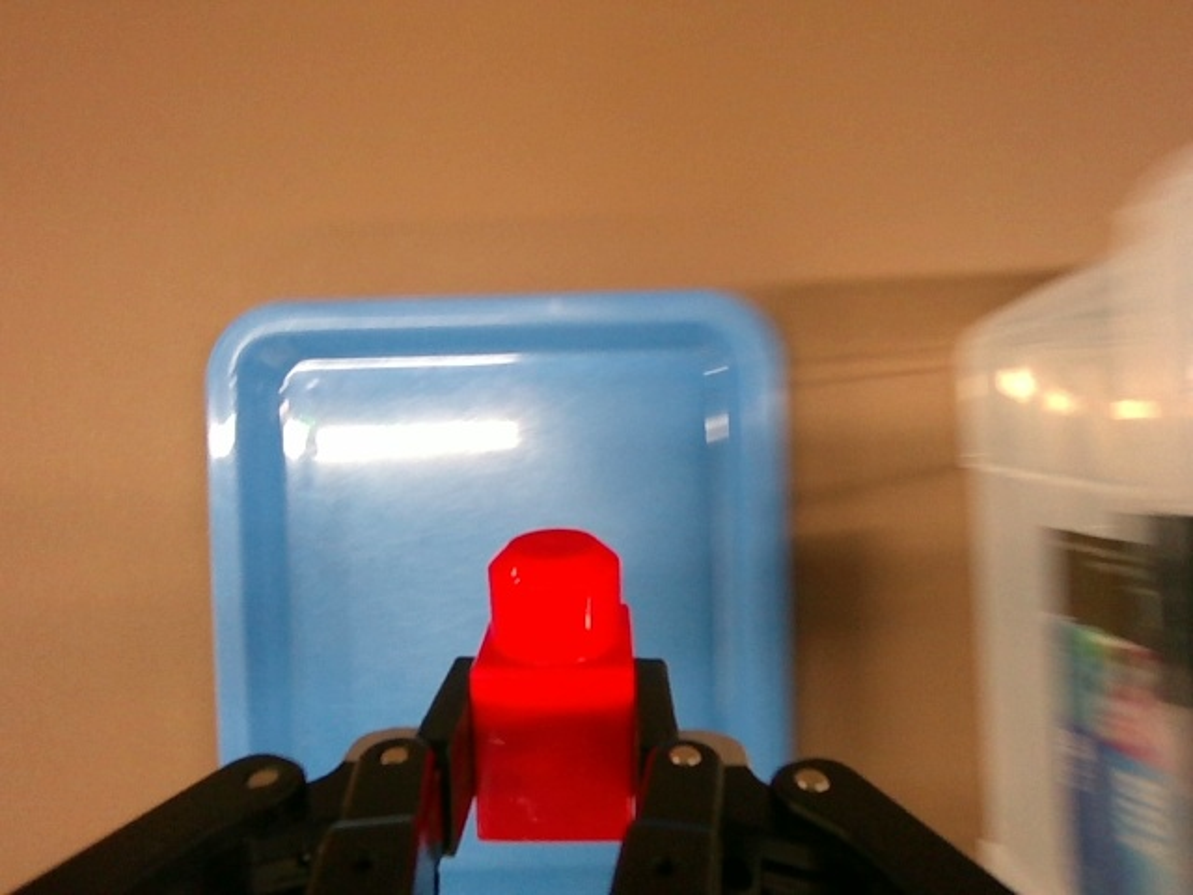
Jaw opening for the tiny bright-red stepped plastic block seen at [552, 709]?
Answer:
31 mm
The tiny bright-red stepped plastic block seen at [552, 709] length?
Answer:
60 mm
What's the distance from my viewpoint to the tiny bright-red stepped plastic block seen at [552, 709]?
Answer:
132 mm
